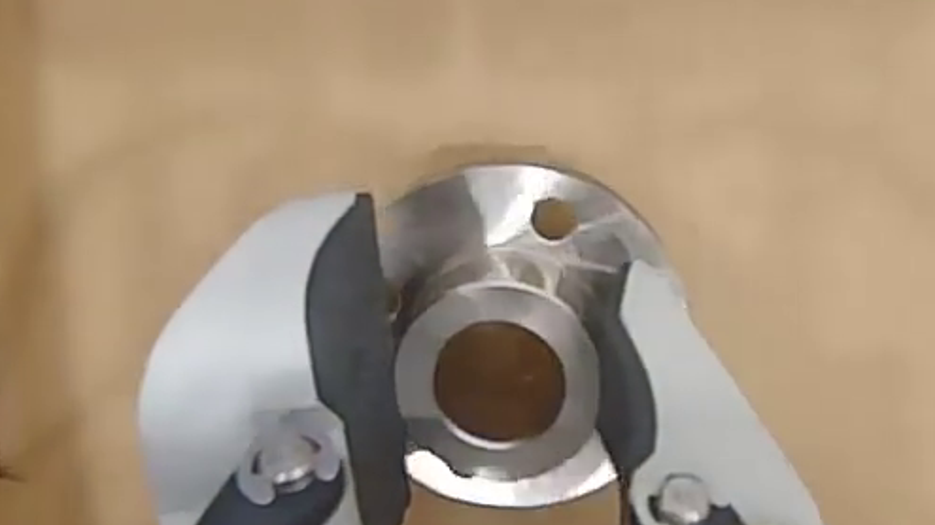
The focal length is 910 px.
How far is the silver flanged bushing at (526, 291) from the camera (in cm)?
13.8
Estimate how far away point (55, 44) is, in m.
0.155
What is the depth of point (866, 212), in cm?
15.7
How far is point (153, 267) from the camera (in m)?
0.162
